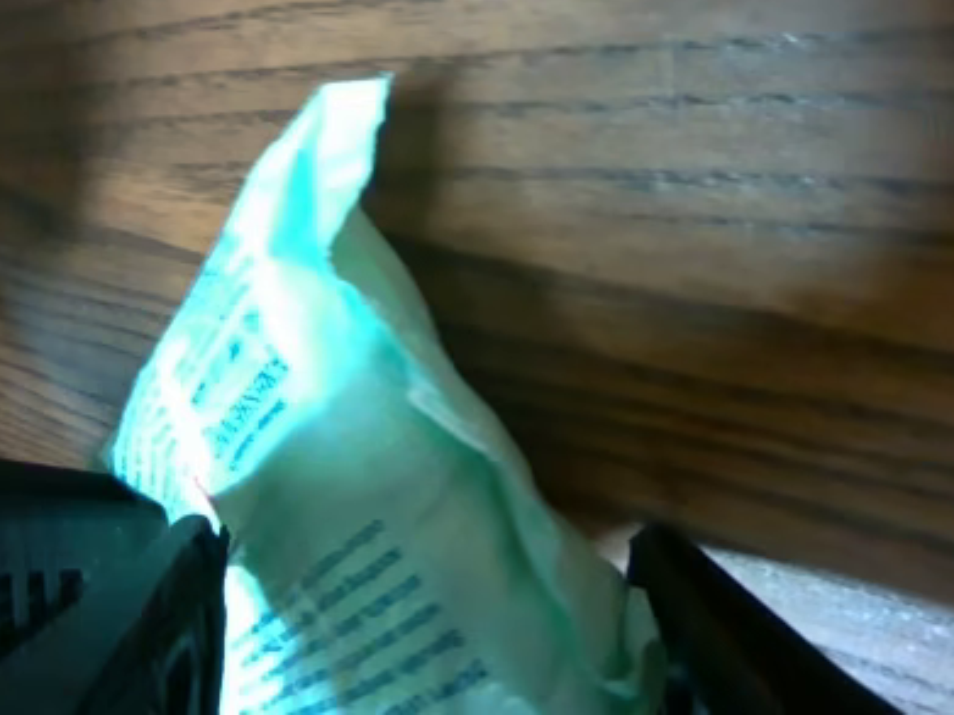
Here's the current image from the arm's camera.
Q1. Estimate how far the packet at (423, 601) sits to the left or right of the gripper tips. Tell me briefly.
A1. From here, 0.2 cm left.

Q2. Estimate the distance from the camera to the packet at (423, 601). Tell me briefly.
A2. 8.5 cm from the camera.

